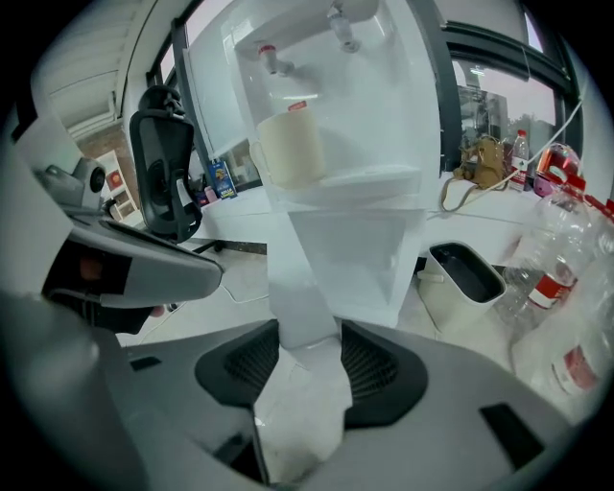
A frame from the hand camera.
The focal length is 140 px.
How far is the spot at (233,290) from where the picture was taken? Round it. about 28 inches
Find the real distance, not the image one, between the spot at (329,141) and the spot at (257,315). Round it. about 25 inches
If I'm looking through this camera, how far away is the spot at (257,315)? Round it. about 22 inches
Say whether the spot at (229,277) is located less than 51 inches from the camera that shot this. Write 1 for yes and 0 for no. 1
